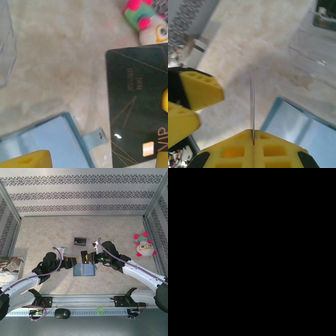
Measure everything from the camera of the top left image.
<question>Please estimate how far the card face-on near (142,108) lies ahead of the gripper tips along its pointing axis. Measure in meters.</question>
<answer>approx. 0.046 m</answer>
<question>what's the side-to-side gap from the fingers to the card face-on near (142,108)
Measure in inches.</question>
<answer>1.0 in to the right</answer>
